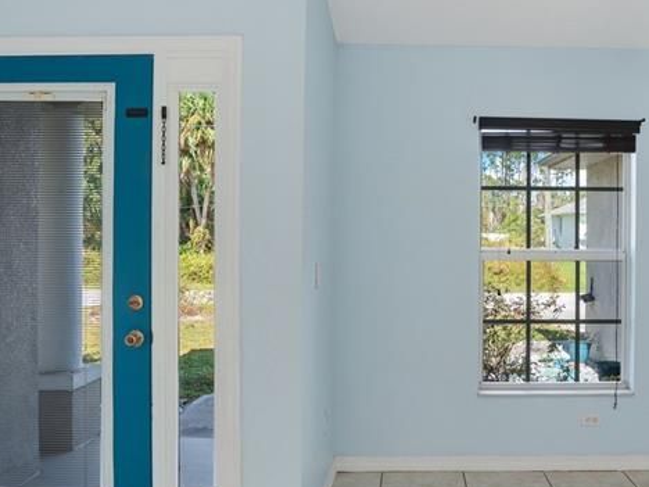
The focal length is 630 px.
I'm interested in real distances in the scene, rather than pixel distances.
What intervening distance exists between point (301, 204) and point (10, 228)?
1.24 meters

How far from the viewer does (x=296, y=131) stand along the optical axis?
2.63 metres

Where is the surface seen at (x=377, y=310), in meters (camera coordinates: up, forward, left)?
(-0.40, 3.78, -0.34)

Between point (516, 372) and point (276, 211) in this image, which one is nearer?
point (276, 211)

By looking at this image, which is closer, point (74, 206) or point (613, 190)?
point (74, 206)

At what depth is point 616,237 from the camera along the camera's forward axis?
3.73 m

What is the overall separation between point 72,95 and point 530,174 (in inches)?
99.0

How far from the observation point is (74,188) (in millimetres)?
2835

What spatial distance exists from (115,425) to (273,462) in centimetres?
67

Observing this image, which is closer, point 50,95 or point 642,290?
point 50,95

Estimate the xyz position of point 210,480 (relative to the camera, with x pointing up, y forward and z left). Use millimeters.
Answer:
(-989, 2724, 457)

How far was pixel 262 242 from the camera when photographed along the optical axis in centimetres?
265

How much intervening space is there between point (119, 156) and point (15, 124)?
1.58ft

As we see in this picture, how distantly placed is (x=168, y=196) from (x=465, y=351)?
1979 mm

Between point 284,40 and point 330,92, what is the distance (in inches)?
33.7

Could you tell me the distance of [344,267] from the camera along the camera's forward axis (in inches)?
149

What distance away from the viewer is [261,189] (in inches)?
104

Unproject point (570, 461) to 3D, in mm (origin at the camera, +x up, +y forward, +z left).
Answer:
(-1327, 3635, -1502)

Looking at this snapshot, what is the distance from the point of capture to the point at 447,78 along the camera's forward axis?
372 cm

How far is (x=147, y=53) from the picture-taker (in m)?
2.76

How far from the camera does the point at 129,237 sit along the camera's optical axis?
276cm
